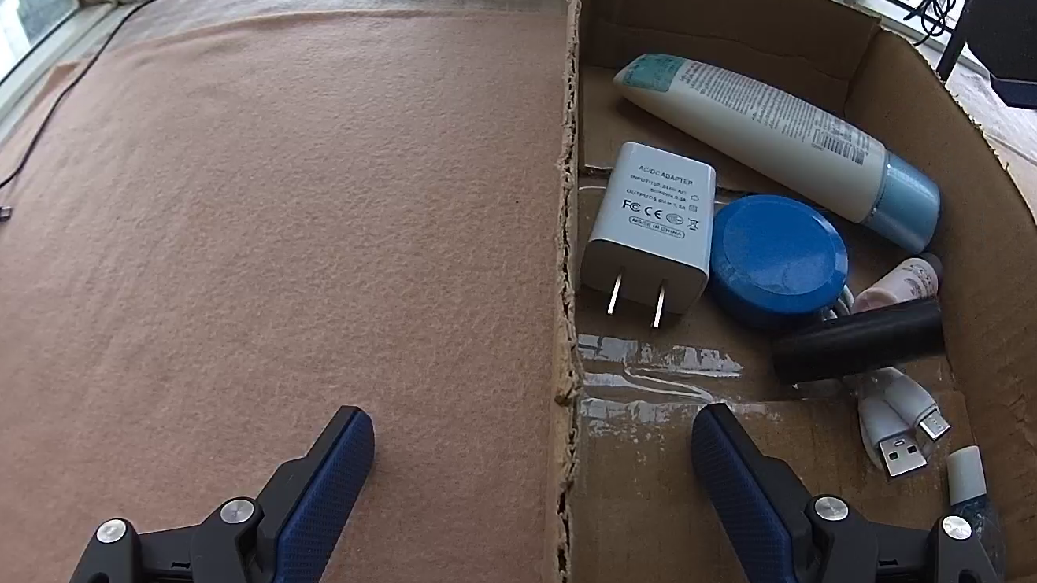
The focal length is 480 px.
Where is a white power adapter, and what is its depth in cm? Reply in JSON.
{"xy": [647, 252], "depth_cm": 12.5}
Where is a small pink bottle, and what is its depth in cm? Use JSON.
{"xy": [914, 278], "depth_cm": 12.0}
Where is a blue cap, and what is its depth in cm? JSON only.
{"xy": [778, 260], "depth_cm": 13.3}
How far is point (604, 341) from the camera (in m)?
0.134
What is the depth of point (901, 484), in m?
0.106
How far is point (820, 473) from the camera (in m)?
0.111
